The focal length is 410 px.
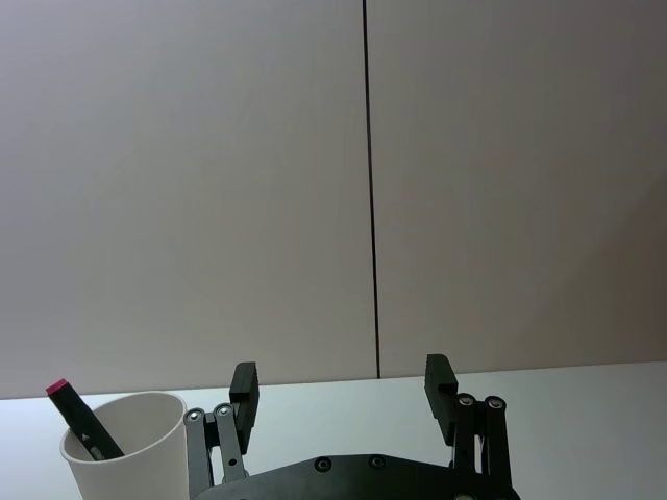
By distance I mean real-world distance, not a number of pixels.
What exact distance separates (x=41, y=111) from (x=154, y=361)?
343mm

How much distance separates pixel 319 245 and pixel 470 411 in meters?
0.380

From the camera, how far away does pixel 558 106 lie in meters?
0.465

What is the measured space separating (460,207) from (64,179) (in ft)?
1.592

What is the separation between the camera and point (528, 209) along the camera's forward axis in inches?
19.61

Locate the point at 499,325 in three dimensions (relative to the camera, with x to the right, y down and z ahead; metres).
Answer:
(0.224, 0.099, 0.541)

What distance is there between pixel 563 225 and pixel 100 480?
53.2 centimetres

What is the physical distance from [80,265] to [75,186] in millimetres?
101

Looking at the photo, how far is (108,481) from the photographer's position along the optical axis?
0.280m

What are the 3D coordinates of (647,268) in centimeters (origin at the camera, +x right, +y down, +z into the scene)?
(40.0, 2.2, 51.3)

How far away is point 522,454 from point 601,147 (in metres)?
0.356

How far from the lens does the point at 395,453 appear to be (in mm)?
425

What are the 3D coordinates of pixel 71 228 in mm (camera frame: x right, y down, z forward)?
(-327, -28, 514)

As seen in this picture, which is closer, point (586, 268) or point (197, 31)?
point (197, 31)

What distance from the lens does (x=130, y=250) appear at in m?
0.522

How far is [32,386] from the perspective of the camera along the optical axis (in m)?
0.571

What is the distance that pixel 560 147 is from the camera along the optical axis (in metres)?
0.477

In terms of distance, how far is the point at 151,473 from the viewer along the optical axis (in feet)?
0.962

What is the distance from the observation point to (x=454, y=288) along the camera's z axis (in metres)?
0.528

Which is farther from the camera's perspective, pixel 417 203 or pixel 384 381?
pixel 384 381

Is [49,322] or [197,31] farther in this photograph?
[49,322]
